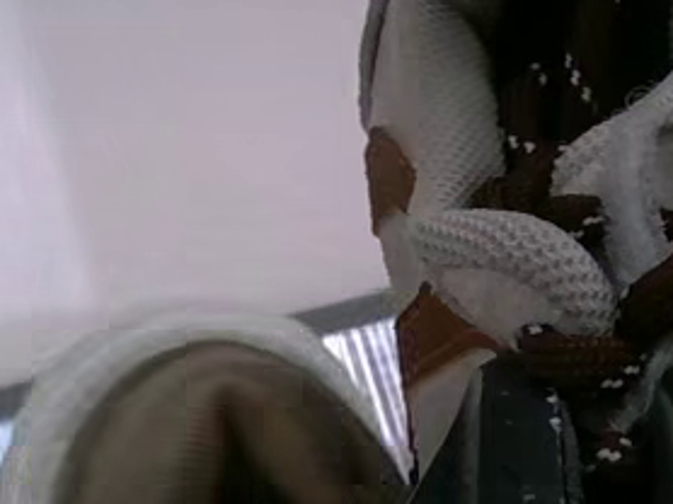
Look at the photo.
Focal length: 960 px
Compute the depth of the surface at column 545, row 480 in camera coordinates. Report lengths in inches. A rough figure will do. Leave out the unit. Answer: 3
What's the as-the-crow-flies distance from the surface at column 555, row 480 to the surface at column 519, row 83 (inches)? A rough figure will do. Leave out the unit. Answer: 2
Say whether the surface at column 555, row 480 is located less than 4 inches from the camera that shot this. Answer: yes
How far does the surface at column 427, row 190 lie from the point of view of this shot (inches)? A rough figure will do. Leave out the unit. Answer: 4
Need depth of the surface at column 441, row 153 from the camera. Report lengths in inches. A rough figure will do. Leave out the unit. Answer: 4
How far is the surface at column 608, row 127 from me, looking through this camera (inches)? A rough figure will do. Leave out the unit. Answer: 3
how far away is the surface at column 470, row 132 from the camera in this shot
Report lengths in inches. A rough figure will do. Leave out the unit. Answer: 4
